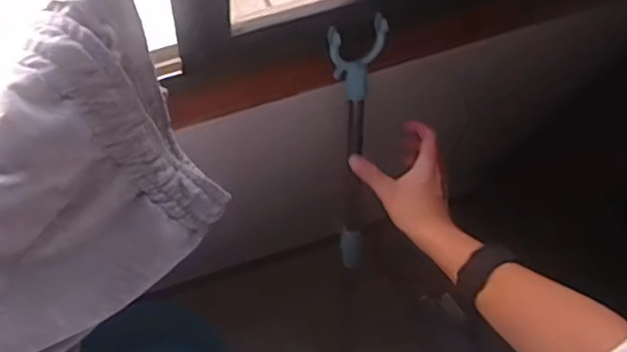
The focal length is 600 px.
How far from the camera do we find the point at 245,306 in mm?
1464

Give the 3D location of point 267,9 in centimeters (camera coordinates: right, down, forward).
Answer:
(-5.5, -19.0, 70.6)

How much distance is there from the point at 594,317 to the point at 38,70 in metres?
0.450

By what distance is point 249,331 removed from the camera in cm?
146.6

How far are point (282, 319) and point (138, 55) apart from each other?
1.156 meters

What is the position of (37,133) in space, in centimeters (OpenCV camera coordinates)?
(-13.5, -2.1, 27.9)

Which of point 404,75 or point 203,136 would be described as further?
point 203,136

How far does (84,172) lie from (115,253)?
0.186 feet

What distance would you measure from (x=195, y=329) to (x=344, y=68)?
1.010 meters

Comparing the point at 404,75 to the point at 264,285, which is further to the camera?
the point at 264,285

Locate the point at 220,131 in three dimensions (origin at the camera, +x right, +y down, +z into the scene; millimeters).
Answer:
(-220, -102, 1385)

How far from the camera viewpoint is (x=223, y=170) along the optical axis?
139.2 centimetres

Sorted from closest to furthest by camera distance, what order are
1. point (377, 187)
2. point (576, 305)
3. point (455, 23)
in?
point (576, 305), point (377, 187), point (455, 23)

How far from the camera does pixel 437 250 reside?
618 millimetres

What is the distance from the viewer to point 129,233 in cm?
36.0

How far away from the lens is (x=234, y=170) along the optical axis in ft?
4.557

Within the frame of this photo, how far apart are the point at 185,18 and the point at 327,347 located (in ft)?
3.440

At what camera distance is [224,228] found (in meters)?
1.434

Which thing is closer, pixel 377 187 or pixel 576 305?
pixel 576 305

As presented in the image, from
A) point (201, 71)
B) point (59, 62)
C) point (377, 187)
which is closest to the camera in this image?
point (59, 62)

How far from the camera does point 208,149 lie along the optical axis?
1394 millimetres

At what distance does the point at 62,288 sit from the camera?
32.8cm

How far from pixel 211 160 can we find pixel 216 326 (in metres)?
0.425
